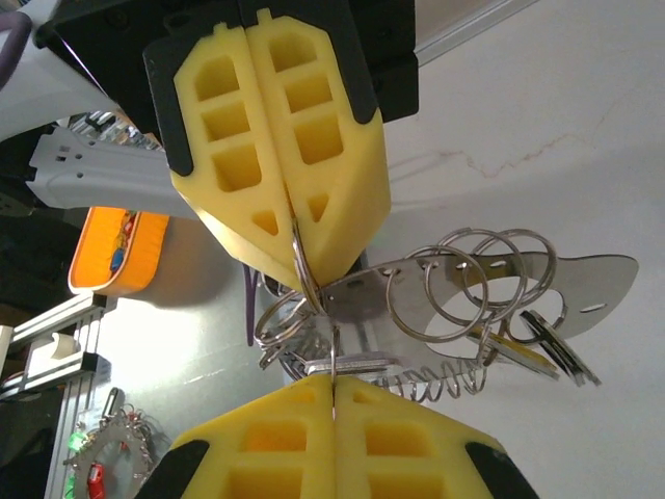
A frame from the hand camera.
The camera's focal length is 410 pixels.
<question>Which one's nearer, the spot at column 59, row 382 or the spot at column 30, row 193?</question>
<answer>spot at column 30, row 193</answer>
<question>Which one's nearer, the spot at column 232, row 362 or the spot at column 177, row 35?</question>
<answer>spot at column 177, row 35</answer>
<question>Which one's nearer, the spot at column 248, row 156 or the spot at column 466, row 79?</question>
<answer>spot at column 248, row 156</answer>
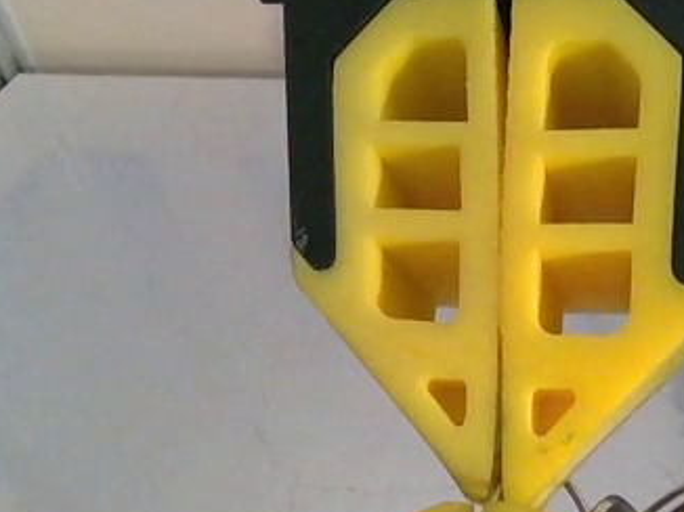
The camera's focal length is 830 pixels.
<question>Which one's nearer, the spot at column 231, row 416 or the spot at column 515, row 479?</question>
<answer>spot at column 515, row 479</answer>
<question>Which one's nearer, the spot at column 527, row 422 or the spot at column 202, row 112?</question>
<answer>spot at column 527, row 422</answer>
<question>Which one's nearer, the spot at column 590, row 347 or the spot at column 252, row 200?</question>
<answer>spot at column 590, row 347</answer>
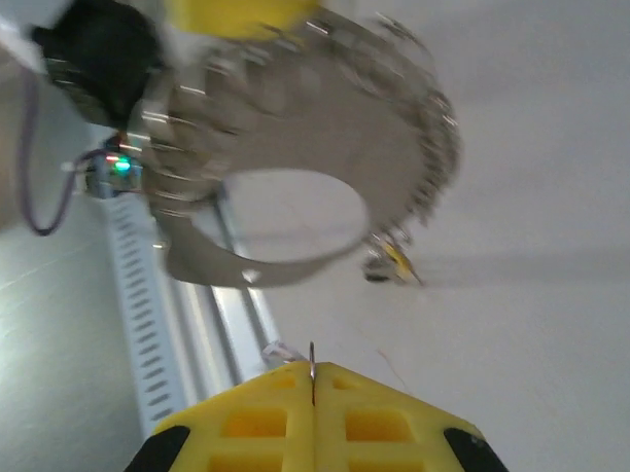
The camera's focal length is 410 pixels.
<question>Which one's nearer, the spot at column 26, row 149 or the spot at column 119, row 398?</question>
<answer>spot at column 119, row 398</answer>
<question>Which one's nearer, the brass key at column 391, row 263 or the spot at column 456, row 71?</question>
<answer>brass key at column 391, row 263</answer>
<question>Which one's nearer, the spot at column 460, row 94 or the spot at column 107, row 423?</question>
<answer>spot at column 107, row 423</answer>
